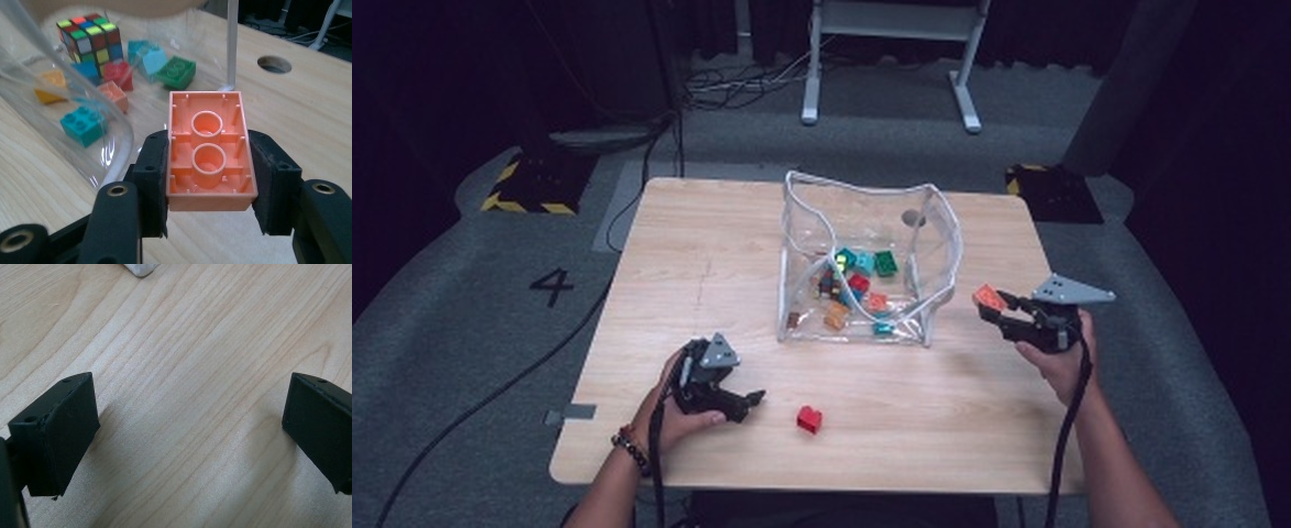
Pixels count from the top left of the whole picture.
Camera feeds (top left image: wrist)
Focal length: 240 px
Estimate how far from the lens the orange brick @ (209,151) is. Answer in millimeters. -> 91 mm
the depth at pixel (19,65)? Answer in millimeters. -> 325 mm
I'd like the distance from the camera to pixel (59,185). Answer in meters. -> 0.206 m
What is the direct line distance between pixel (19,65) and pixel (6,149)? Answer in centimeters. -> 14.7 cm
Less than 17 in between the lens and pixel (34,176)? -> yes
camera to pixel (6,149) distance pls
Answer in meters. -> 0.232 m
